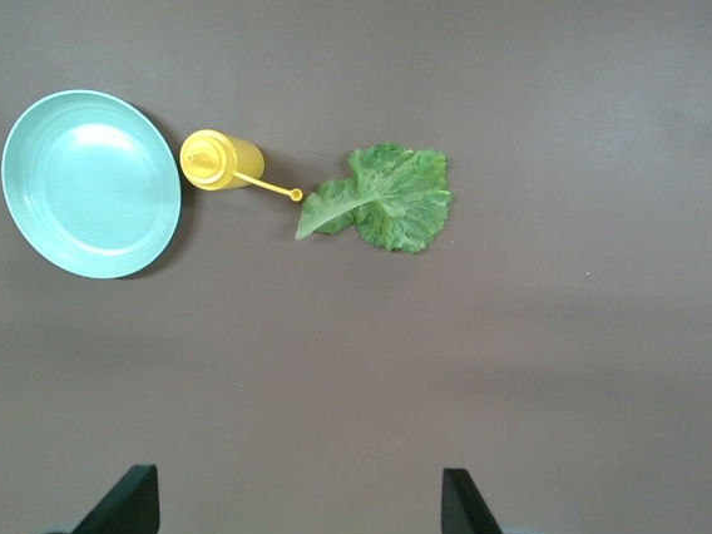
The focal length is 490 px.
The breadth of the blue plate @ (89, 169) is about 7.8 in.
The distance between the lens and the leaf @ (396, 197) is 20.3 in.
